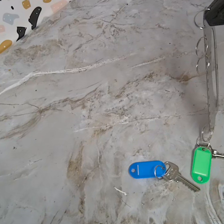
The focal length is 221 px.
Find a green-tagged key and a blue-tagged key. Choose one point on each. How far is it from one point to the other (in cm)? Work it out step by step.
Green-tagged key: at (201, 165), depth ≈ 28.4 cm
Blue-tagged key: at (145, 170), depth ≈ 29.7 cm
Difference across the image ≈ 7.1 cm
Depth difference = 29.7 - 28.4 = 1.3 cm
Straight-line distance = √(difference across the image² + depth difference²) = √(7.1² + 1.3²) = 7.2 cm
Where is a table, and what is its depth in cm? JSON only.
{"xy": [5, 153], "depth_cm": 34.5}
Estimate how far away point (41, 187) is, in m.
0.31
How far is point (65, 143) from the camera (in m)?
0.34
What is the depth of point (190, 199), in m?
0.27
